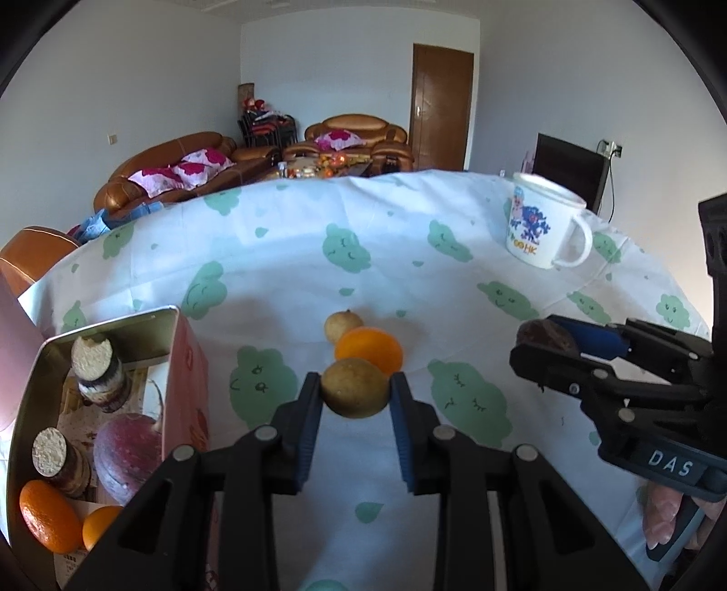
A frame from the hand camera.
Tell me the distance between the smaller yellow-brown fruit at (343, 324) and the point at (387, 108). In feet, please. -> 14
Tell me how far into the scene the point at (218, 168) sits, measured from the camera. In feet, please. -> 7
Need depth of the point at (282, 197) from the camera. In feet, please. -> 1
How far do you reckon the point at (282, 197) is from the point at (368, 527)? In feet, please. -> 1
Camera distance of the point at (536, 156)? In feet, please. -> 5
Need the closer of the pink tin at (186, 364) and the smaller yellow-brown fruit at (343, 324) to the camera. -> pink tin
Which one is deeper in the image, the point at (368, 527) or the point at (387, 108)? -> point at (387, 108)
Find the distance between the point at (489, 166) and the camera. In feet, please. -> 9
